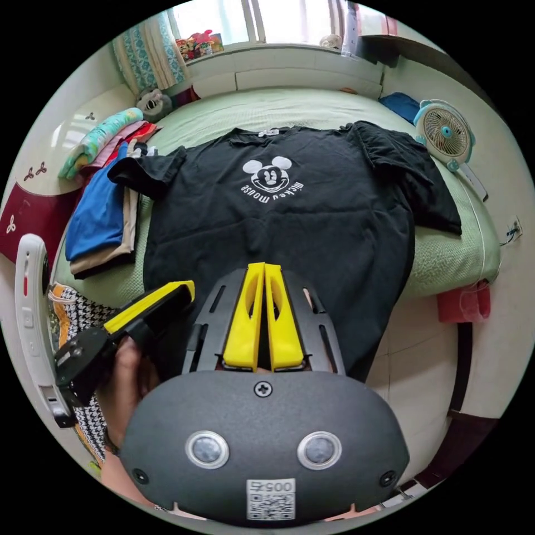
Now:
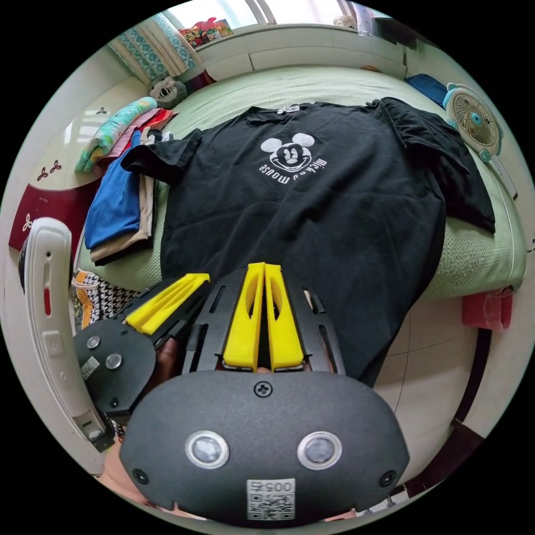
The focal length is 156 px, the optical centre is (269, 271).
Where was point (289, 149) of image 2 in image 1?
[269, 171]
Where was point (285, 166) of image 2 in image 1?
[265, 187]
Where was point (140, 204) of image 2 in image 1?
[124, 217]
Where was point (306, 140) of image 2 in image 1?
[284, 163]
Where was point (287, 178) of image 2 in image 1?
[267, 198]
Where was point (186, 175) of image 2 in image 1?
[170, 191]
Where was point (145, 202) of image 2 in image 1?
[129, 215]
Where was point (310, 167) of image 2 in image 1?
[289, 190]
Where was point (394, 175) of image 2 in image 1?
[365, 192]
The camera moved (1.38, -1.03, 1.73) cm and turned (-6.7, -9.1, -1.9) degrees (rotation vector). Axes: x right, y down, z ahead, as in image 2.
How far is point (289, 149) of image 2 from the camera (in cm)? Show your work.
In image 1: (269, 171)
Lens distortion: too large to triangulate
Depth ~ 26.1 cm
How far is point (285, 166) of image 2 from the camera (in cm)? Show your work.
In image 1: (265, 187)
Lens distortion: too large to triangulate
Depth ~ 25.6 cm
